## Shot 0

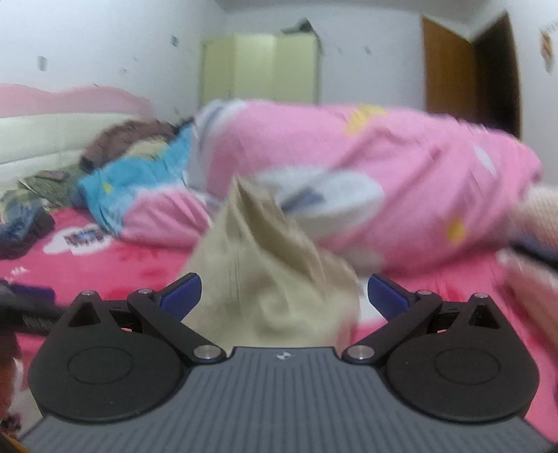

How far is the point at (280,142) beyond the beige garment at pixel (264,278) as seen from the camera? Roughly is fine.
190 millimeters.
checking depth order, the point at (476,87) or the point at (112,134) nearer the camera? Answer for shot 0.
The point at (112,134).
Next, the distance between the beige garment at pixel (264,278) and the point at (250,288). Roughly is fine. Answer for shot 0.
16 millimeters.
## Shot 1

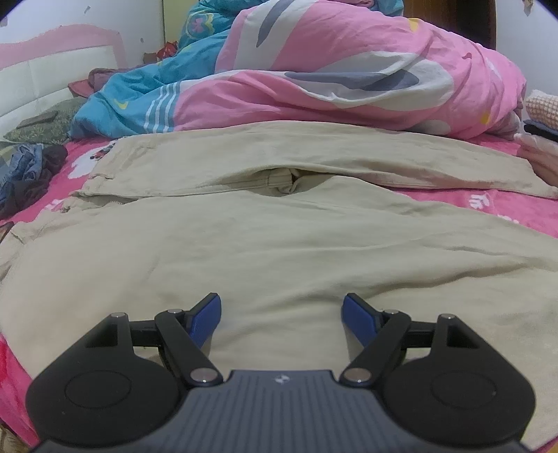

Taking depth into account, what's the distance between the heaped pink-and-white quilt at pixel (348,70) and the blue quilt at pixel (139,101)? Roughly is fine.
501 millimeters.
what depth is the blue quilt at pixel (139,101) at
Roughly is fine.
520 millimeters.
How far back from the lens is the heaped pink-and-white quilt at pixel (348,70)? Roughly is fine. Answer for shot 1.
401 millimeters.
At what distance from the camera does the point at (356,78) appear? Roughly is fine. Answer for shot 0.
2366 millimeters.
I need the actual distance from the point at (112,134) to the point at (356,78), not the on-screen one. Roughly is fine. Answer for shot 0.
2384 millimeters.
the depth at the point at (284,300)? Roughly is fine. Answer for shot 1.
159 millimeters.
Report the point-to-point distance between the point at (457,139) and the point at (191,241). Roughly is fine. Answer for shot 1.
546 millimeters.
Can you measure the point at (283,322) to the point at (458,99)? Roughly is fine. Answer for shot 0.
2995 millimeters.
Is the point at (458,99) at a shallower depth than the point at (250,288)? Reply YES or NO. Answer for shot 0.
NO.
